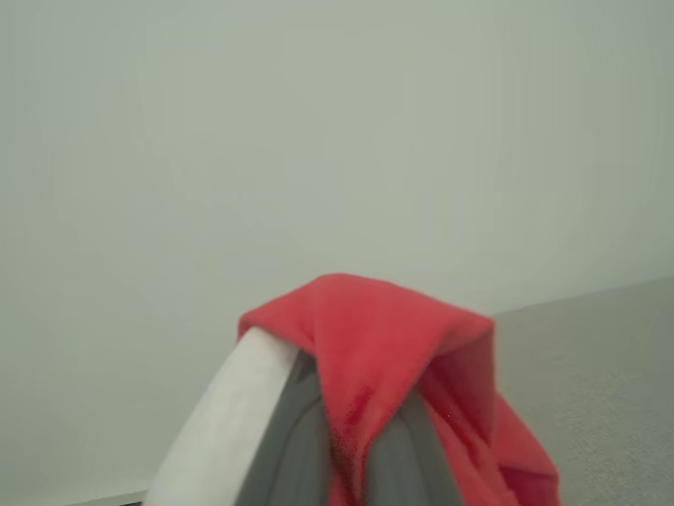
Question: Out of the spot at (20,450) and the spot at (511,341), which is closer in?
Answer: The spot at (511,341)

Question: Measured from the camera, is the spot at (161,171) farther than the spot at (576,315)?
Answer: Yes

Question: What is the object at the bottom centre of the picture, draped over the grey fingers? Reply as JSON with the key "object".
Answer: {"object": "red cloth"}

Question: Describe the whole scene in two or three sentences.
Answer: A piece of red fabric is bunched up and draped over the grey fingers of a gripper at the bottom of the view, with a smooth white shape beside it on the left. Behind it is a mostly plain, pale greenish-grey surface, with a darker grey textured area at the lower right.

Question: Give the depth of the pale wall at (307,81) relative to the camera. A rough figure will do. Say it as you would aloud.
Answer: Twenty-six inches

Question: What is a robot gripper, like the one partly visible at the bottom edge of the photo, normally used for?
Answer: It is used to grasp, hold and move objects.

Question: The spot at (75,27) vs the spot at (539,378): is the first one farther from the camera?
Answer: Yes

